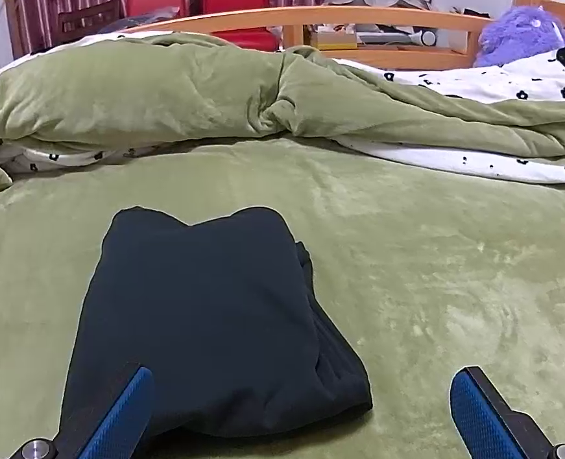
Of point (119, 126) and point (148, 301), which is a longer way from the camera? point (119, 126)
Tell me the distance between point (148, 301) and point (144, 161). [cm] 51.2
Where along the depth axis is point (227, 296), counting from the camera, in cm? 37.7
Find which of point (144, 161) and point (236, 257) lies farther from the camera. point (144, 161)
Tell which is farther away: point (271, 416) or point (490, 424). point (271, 416)
